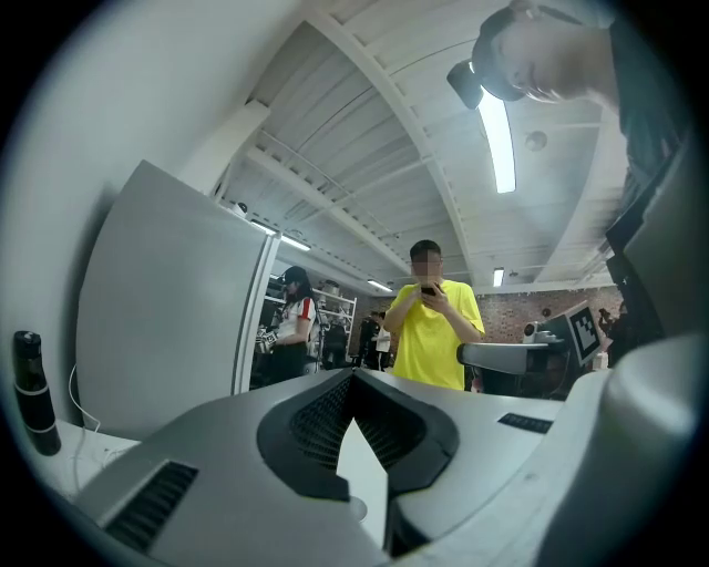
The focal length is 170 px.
Say which is more distant from the camera: pixel x=378, y=241 or pixel x=350, y=227. Answer in a sentence. Pixel x=378, y=241 lies farther out.
Say which is more distant from the camera: pixel x=209, y=214 or pixel x=419, y=199. Answer in a sentence. Pixel x=419, y=199 lies farther out.
Say which is more distant from the camera: pixel x=490, y=160 or pixel x=250, y=168. Answer in a sentence. Pixel x=250, y=168 lies farther out.
Give me the direct distance from pixel x=250, y=168 to pixel x=487, y=318. Tell me briefly. Estimated: 5.92 m.
